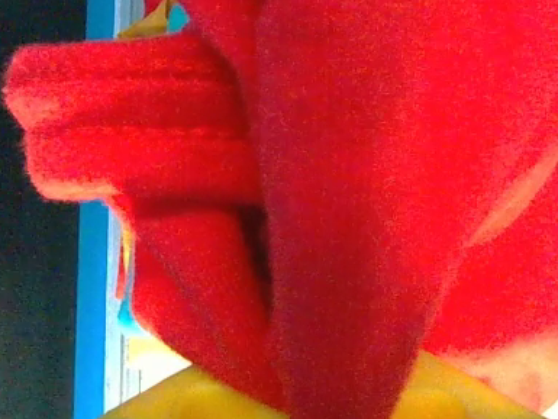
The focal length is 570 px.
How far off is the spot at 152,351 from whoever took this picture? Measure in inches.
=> 13.3 inches.
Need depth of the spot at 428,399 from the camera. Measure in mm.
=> 71 millimetres.
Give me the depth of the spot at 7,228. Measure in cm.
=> 39.8 centimetres.
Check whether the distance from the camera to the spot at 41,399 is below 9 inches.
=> No.
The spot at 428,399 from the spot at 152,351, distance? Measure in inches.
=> 11.3 inches.
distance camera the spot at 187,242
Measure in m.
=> 0.072 metres.
